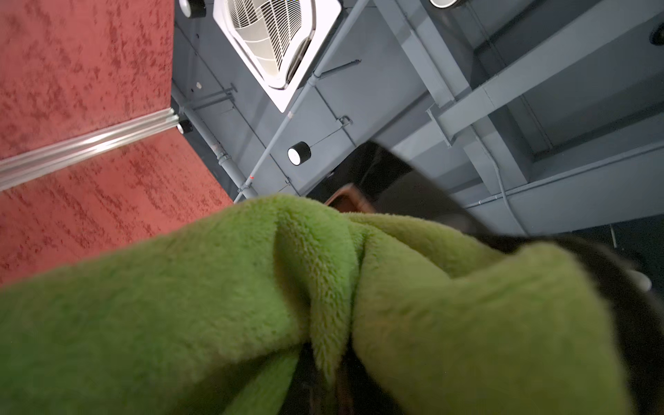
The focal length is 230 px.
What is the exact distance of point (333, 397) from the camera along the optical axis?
0.067 metres

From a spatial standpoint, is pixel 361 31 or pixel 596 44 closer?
pixel 596 44

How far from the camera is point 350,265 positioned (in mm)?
83

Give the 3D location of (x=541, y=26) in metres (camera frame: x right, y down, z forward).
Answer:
(1.373, -1.088, 1.504)

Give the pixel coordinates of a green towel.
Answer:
(215,305)

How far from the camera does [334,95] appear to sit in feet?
8.420

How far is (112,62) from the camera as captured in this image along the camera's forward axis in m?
0.431

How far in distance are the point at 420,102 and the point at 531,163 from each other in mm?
967

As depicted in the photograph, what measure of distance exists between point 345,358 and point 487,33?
90.07 inches

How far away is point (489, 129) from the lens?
149.2 cm

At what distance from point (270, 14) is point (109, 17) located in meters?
1.573

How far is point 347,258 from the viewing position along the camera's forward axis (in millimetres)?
83

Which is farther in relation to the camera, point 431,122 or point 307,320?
point 431,122

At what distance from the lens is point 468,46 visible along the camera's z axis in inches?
66.81

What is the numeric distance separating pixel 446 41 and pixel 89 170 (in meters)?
1.815

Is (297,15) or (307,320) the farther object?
(297,15)

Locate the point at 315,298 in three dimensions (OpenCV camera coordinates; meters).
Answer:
(-0.005, 0.030, 0.079)

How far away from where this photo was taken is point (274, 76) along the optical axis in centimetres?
187.7
